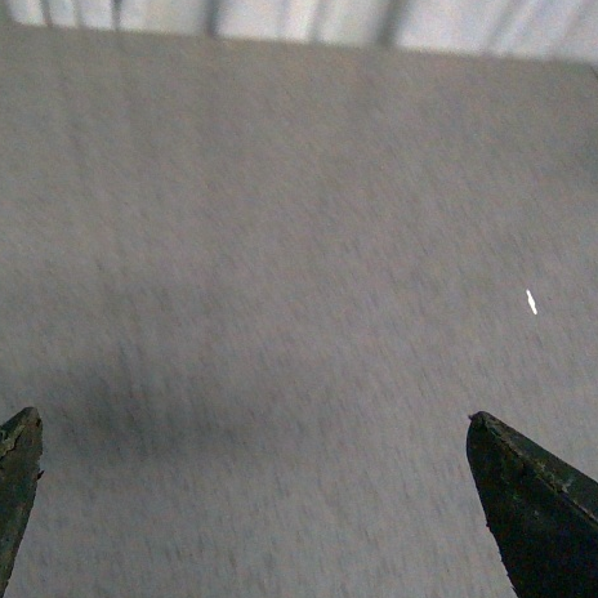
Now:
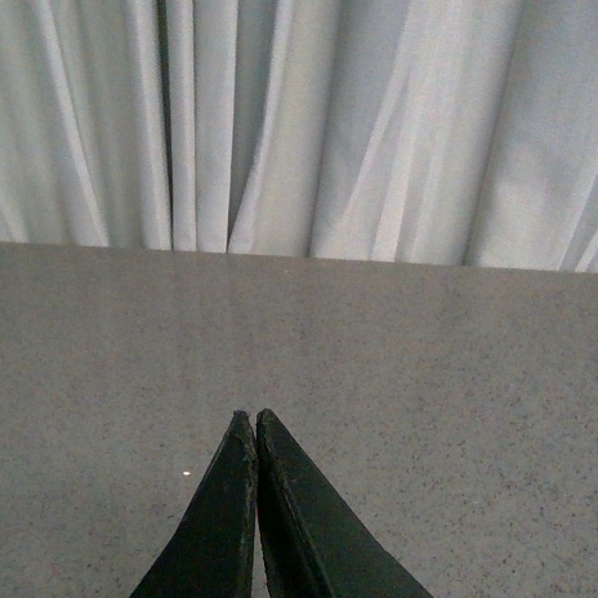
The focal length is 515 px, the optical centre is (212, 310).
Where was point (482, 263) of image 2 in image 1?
[402, 43]
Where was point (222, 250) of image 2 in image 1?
[109, 26]
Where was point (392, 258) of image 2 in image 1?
[304, 37]
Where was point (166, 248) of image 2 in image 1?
[39, 21]
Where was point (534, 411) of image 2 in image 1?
[429, 209]
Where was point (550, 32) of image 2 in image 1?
out of view
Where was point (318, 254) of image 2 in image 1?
[222, 32]
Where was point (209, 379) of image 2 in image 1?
[99, 187]
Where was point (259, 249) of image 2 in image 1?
[154, 25]
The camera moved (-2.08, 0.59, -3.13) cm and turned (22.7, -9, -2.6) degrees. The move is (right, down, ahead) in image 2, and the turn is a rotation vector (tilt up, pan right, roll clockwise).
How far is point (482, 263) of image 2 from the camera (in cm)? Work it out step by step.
Same point in image 1: (402, 43)
Lens distortion: small
Without the rotation = (402, 43) rotated by (-22.7, 9, 2.6) degrees = (480, 268)
Parallax in y = 268 - 263 = 5 px, too small to triangulate
Estimated depth ≈ 62.0 cm
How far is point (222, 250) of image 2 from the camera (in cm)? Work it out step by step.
Same point in image 1: (109, 26)
Lens distortion: small
Without the rotation = (109, 26) rotated by (-22.7, 9, 2.6) degrees = (206, 255)
Parallax in x = 206 - 222 = -16 px
Pixels from centre = 206 - 212 = -6 px
Depth = (focal length × move right - pixels from centre × move ahead) / parallax = (515 × (-2.08) - (-6) × (-3.13)) / (-16) = (-1071.2 - 18.78) / (-16) = -1089.98 / (-16) = 68.1 cm
